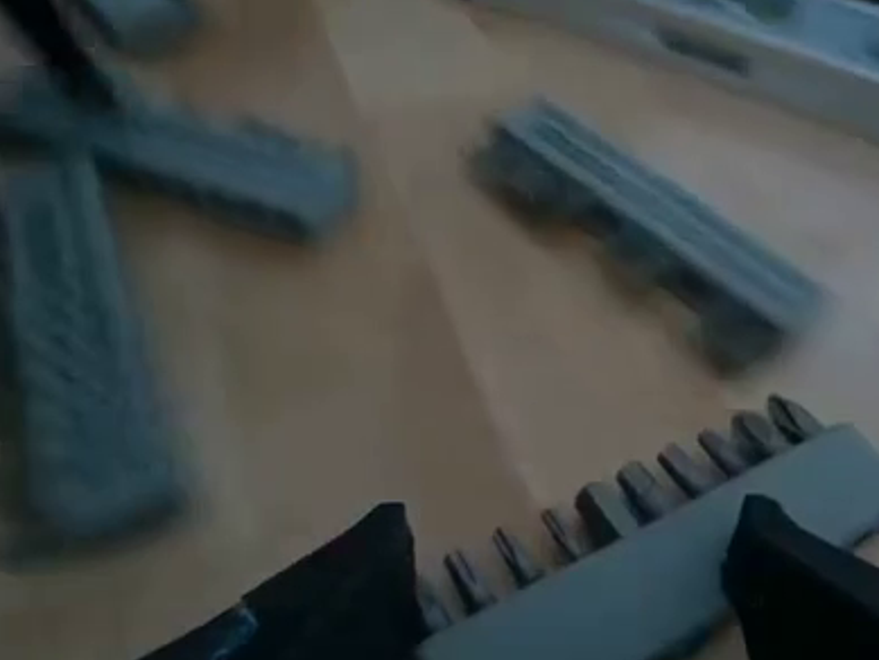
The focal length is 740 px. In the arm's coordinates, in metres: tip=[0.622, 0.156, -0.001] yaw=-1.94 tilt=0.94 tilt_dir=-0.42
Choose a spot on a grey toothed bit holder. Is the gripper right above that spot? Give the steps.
Grey toothed bit holder: pixel (660, 568)
Spot straight below the gripper: (565, 550)
Error right in the picture ~ 0.014 m
Error up in the picture ~ -0.004 m
Picture right, in the arm's axes = (cos(yaw), sin(yaw)) = (cos(-1.94), sin(-1.94)) = (-0.361, -0.933)
Picture up, in the arm's axes = (-sin(yaw), cos(yaw)) = (0.933, -0.361)
Move = error right * picture right + error up * picture up = 0.014 * (-0.361, -0.933) + (-0.004) * (0.933, -0.361) = (-0.009, -0.012) m
Target = tip + move = (0.622, 0.156) + (-0.009, -0.012) = (0.613, 0.144) m
Distance to move = sqrt((-0.009)**2 + (-0.012)**2) = 0.015 m
Lined up (within 0.02 m)? 0.015 < 0.02, so yes
